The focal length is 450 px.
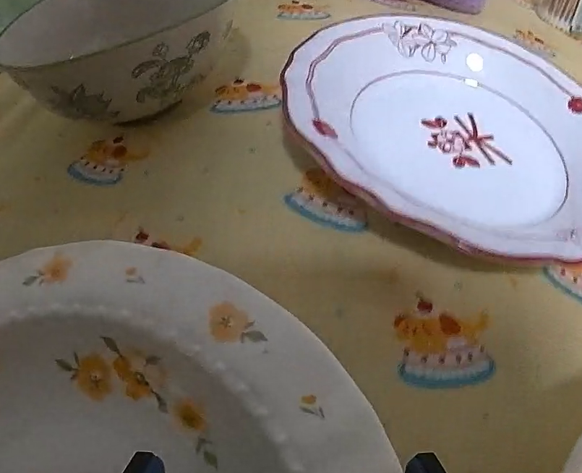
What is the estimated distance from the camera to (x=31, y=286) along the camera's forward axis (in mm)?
127

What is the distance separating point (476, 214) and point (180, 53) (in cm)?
14.0

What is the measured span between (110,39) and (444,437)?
0.846 ft

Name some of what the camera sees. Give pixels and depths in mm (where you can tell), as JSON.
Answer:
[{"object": "yellow cake-print cloth", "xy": [357, 316], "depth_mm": 157}, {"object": "leaf-patterned bowl", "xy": [121, 39]}, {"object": "red-trimmed plate", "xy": [458, 141], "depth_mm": 209}]

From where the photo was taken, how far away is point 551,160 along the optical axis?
8.06 inches

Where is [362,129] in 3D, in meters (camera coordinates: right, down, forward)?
(0.033, -0.052, 0.207)

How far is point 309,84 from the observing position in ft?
0.634

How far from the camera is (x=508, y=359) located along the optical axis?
0.480 feet

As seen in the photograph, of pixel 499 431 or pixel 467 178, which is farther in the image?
pixel 467 178

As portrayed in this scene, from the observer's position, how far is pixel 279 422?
4.02 inches

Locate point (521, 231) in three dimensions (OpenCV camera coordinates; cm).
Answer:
(9.1, -0.6, 16.1)

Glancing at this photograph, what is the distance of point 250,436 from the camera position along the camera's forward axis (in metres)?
0.104

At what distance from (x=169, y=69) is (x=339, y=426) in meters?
0.155

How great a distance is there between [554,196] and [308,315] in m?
0.136

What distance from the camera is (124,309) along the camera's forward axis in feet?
0.397

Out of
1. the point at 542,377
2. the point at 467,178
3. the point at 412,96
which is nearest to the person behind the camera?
the point at 542,377

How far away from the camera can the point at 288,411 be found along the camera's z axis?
0.104m

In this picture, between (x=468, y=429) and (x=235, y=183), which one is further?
(x=235, y=183)
